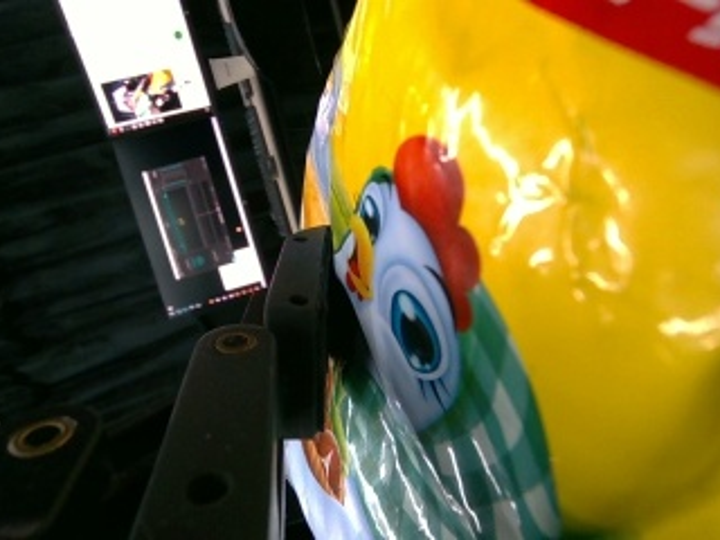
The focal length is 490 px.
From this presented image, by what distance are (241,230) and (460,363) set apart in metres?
1.736

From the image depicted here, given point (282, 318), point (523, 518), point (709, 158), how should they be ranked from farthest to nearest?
point (282, 318)
point (523, 518)
point (709, 158)

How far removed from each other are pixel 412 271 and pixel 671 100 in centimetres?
4.1

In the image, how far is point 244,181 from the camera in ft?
5.996

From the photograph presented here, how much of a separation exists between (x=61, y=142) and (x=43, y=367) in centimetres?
99.3

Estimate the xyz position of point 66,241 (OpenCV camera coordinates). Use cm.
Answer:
(-127.7, -12.2, 211.0)

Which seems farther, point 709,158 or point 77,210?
point 77,210

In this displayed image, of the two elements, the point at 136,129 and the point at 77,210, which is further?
the point at 77,210

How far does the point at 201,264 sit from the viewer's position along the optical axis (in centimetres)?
174.4

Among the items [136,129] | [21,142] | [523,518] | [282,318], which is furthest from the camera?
[21,142]

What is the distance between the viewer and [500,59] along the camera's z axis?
2.40 inches

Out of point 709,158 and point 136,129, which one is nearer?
point 709,158

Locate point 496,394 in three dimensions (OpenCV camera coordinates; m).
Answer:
(0.018, 0.017, 0.066)

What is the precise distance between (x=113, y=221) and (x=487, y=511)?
7.669ft

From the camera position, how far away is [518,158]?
0.059 m

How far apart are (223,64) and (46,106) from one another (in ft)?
3.975

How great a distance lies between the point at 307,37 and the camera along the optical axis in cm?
113.5

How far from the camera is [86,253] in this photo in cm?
212.4

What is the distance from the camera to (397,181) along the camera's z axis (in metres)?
0.078

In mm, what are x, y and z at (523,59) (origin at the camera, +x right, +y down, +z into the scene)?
(20, -25, 59)

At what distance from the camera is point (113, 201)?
6.929 ft

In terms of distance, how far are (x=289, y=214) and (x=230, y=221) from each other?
34.9 centimetres

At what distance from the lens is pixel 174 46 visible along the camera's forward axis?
64.14 inches
